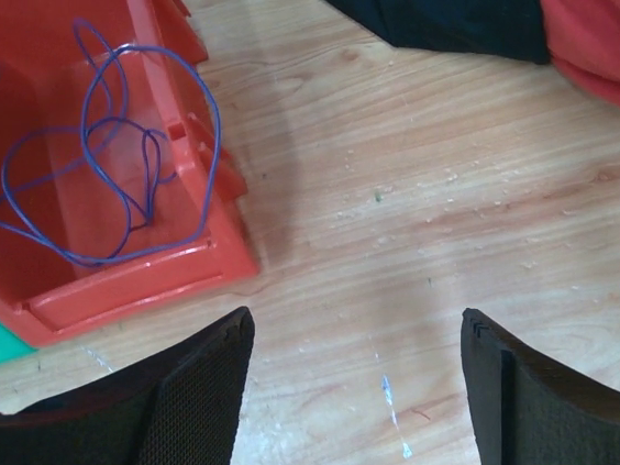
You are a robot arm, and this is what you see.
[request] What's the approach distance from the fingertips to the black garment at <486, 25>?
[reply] The axial distance from the jaws to the black garment at <486, 25> is 160 millimetres.
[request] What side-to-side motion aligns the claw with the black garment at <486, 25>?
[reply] The lateral offset of the black garment at <486, 25> from the gripper fingertips is 60 millimetres to the right.
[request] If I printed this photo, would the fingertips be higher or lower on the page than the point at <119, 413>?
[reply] The fingertips are higher in the photo.
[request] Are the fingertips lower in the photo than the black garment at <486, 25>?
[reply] Yes.
